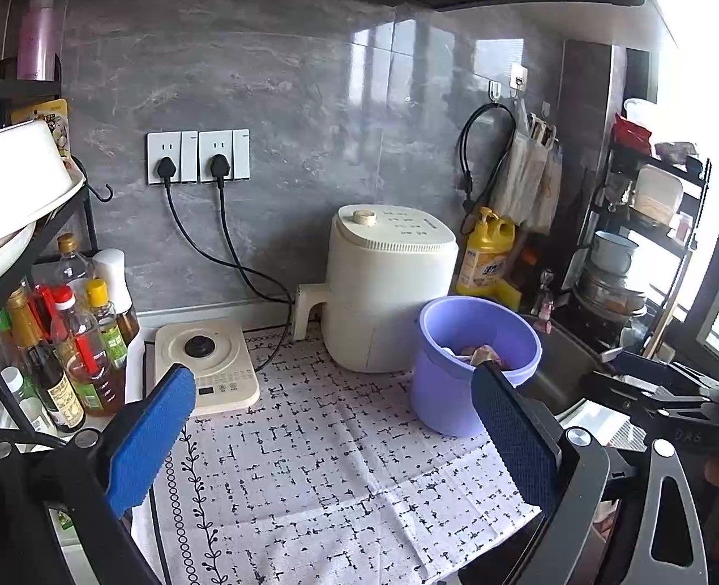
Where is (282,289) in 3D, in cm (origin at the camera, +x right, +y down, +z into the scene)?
(-15.7, -0.5, 70.6)

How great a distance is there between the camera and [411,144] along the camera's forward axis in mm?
670

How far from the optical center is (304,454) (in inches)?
18.05

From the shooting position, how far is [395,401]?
0.572m

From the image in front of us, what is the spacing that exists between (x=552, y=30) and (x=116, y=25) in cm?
101.8

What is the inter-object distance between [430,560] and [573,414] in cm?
41.2

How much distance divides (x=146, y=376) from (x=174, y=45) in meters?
0.557

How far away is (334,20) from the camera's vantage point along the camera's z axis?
0.470 metres

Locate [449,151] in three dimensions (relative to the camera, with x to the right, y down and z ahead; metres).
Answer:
(0.207, -0.312, 0.721)

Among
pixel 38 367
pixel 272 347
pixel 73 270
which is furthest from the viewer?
pixel 272 347

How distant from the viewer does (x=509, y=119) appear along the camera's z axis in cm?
74.5

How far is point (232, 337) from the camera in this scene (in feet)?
2.016

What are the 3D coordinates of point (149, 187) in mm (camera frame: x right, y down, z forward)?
(-347, -170, 483)

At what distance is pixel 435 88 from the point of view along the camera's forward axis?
24.58 inches

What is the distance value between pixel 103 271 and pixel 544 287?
0.974m

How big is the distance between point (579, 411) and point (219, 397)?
664 mm

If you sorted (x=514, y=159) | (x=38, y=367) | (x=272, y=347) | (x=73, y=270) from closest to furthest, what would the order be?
(x=38, y=367)
(x=73, y=270)
(x=272, y=347)
(x=514, y=159)

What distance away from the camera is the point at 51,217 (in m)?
0.276

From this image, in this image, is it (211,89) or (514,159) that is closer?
(211,89)

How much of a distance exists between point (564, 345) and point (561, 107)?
0.671 m

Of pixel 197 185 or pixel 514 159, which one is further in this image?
pixel 514 159

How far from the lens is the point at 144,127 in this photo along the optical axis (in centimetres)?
42.9

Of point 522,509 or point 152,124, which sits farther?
point 152,124
